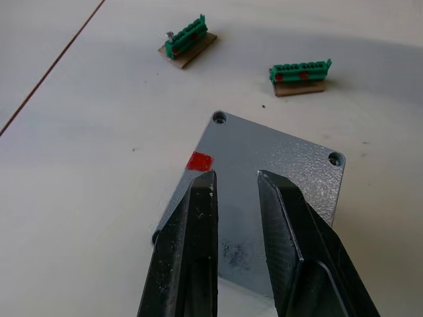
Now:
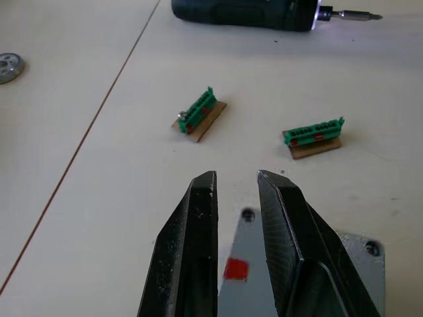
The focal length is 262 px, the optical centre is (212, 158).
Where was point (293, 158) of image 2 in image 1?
[276, 95]
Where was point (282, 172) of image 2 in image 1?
[263, 106]
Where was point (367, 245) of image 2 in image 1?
[330, 157]
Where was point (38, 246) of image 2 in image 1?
[7, 147]
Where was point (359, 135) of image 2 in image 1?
[343, 83]
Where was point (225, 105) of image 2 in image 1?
[215, 37]
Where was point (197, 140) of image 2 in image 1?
[182, 67]
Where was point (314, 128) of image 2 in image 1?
[300, 66]
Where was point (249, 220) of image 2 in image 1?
[221, 124]
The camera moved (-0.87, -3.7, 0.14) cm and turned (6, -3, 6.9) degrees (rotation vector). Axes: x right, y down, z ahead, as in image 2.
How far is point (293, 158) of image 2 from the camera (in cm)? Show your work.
Same point in image 1: (276, 95)
Lens distortion: small
Without the rotation = (276, 95) rotated by (-6, 3, -6.9) degrees = (283, 115)
Shift in y = 115 − 158 = -43 px
Pixels from centre = 115 − 158 = -43 px
Depth = (focal length × move down − pixels from centre × move ahead) / shift = (262 × (-3.7) − (-43) × 0.14) / (-43) = (-969.4 − (-6.02)) / (-43) = -963.38 / (-43) = 22.4 cm
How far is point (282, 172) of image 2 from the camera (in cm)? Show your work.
Same point in image 1: (263, 106)
Lens distortion: small
Without the rotation = (263, 106) rotated by (-6, 3, -6.9) degrees = (271, 127)
Shift in y = 127 − 172 = -45 px
Pixels from centre = 127 − 158 = -31 px
Depth = (focal length × move down − pixels from centre × move ahead) / shift = (262 × (-3.7) − (-31) × 0.14) / (-45) = (-969.4 − (-4.34)) / (-45) = -965.06 / (-45) = 21.4 cm
